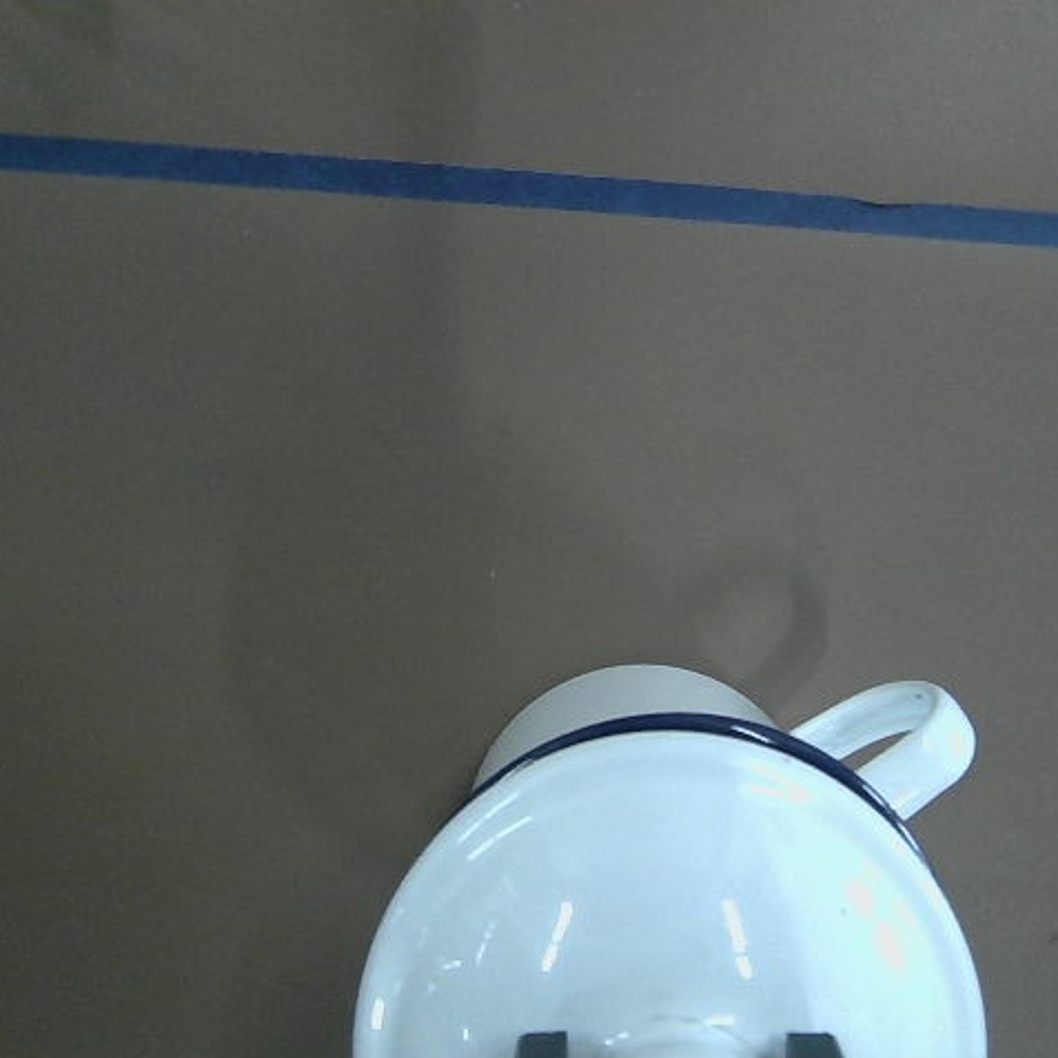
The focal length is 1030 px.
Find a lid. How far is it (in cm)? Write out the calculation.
Pixel: (670, 910)
Opposite edges: (395, 897), (941, 897)
Size in the image = 941 - 395 = 546 px
True size ≈ 9.3 cm
Distance = focal length * true size / size in the image = 1030 * 9.3 / 546 = 17.5 cm
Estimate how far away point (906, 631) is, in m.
0.289
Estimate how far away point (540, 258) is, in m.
0.281
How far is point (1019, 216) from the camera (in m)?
0.283
